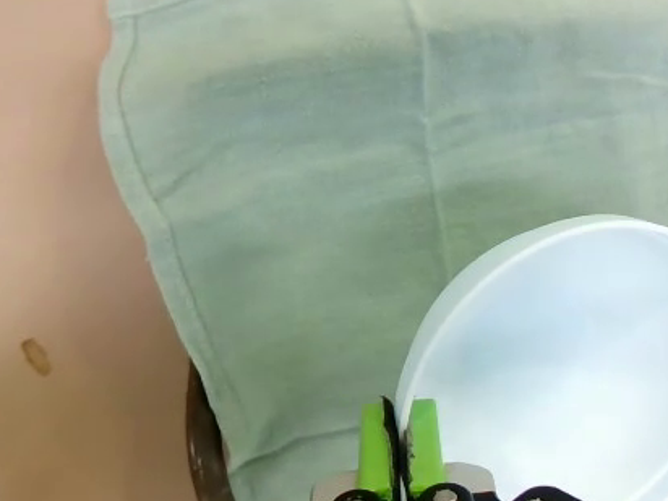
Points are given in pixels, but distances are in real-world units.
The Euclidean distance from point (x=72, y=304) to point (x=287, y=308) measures 8.2 centimetres.
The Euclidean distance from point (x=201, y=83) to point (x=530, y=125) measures 12.2 centimetres.
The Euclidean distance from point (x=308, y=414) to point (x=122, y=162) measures 11.7 centimetres.
